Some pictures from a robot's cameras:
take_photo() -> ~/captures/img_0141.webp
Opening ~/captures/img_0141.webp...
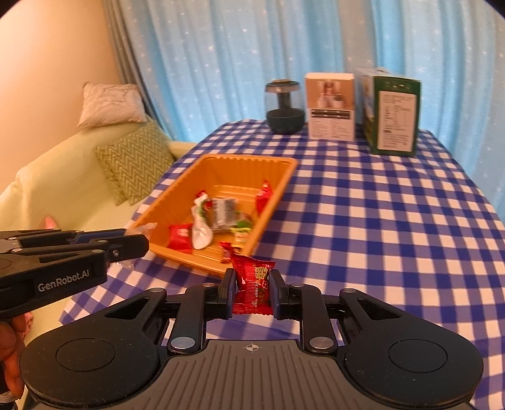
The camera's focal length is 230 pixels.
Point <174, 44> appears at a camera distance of 0.99 meters.
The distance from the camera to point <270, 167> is 0.45 meters.
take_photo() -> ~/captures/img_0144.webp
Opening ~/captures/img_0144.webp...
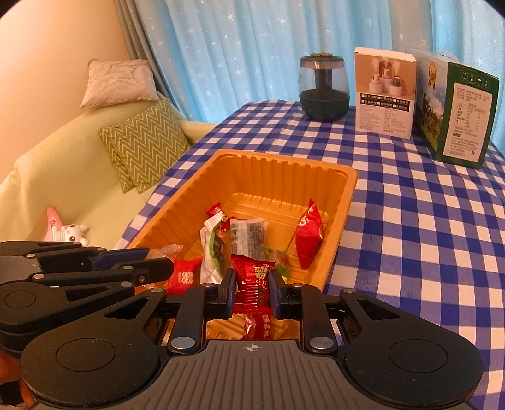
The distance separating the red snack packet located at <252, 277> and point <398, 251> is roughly 0.21 meters.
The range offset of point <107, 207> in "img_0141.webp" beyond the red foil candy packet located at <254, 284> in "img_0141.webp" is 1.04 meters.
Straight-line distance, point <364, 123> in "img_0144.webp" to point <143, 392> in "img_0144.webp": 0.55 meters.
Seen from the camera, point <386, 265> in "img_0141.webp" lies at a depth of 0.29 meters.
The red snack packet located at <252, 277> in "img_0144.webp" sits 0.14 meters from the camera.
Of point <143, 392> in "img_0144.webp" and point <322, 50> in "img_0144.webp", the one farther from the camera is point <322, 50> in "img_0144.webp".
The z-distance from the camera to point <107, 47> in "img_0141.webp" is 1.11 meters.
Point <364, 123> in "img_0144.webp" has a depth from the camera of 0.45 meters.
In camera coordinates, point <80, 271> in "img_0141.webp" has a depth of 0.10 meters.
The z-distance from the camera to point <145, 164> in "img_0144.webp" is 1.05 meters.
